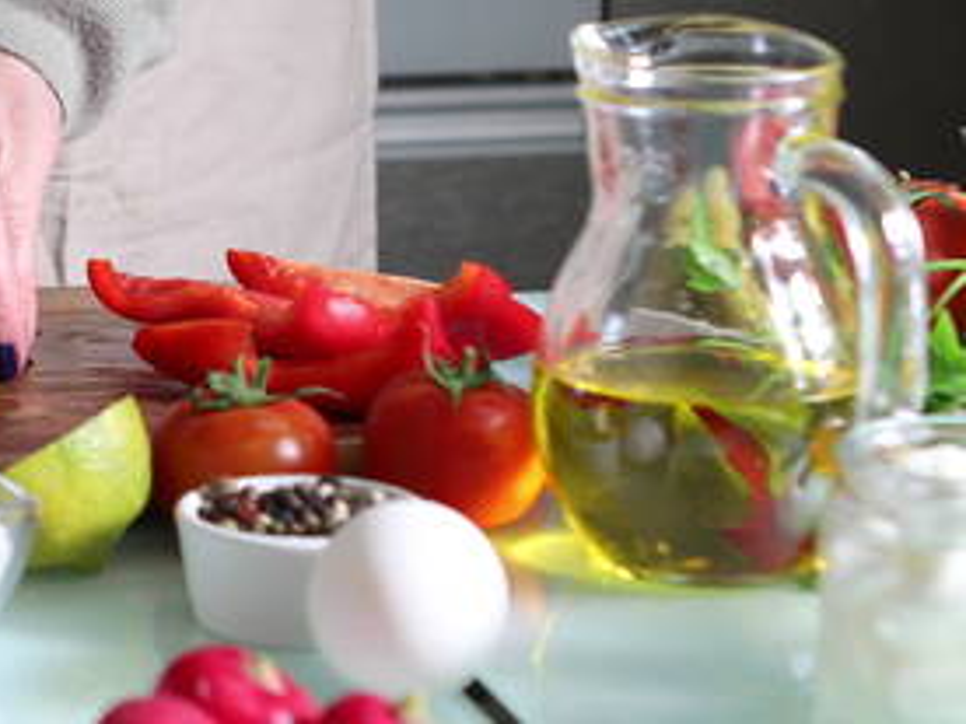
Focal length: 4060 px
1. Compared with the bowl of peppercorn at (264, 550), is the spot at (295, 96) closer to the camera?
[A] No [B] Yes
[A]
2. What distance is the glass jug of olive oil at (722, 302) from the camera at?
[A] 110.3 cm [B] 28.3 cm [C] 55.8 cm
[A]
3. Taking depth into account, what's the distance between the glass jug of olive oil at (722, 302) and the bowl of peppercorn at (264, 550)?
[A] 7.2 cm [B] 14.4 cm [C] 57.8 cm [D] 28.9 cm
[B]
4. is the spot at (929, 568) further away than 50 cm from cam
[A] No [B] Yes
[B]
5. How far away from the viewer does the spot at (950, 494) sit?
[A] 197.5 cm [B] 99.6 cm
[B]
